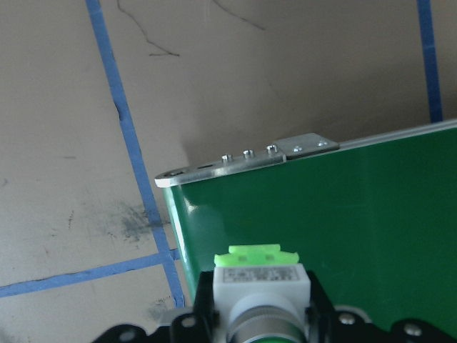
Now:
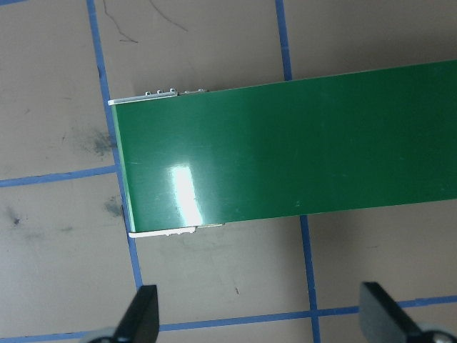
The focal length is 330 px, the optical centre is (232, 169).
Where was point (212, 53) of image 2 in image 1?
[308, 65]
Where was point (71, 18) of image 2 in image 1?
[58, 21]
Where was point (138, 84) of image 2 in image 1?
[187, 126]
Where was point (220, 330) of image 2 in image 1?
out of view
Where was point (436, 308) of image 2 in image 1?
out of view
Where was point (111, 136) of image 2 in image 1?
[148, 210]
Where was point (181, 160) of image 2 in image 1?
hidden
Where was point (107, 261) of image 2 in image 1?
out of view
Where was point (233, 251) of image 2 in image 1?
out of view
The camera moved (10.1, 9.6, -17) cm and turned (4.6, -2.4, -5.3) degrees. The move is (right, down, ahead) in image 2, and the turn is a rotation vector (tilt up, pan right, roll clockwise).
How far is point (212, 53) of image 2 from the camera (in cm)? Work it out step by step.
In image 1: (308, 65)
Lens distortion: small
Corrected for the turn = (308, 65) rotated by (-4.6, 2.4, 5.3) degrees = (329, 100)
Parallax in x = 329 − 212 = 117 px
Pixels from centre = 329 − 232 = 97 px
Depth = (focal length × move right − pixels from centre × move ahead) ÷ parallax = (330 × 10.1 − 97 × (-17)) ÷ 117 = (3333 − (-1649)) ÷ 117 = 4982 ÷ 117 = 42.6 cm
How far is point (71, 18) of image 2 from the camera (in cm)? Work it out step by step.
In image 1: (58, 21)
Lens distortion: small
Corrected for the turn = (58, 21) rotated by (-4.6, 2.4, 5.3) degrees = (93, 40)
Parallax in x = 93 − 71 = 22 px
Pixels from centre = 93 − 232 = -139 px
Depth = (focal length × move right − pixels from centre × move ahead) ÷ parallax = (330 × 10.1 − (-139) × (-17)) ÷ 22 = (3333 − 2363) ÷ 22 = 970 ÷ 22 = 44.1 cm
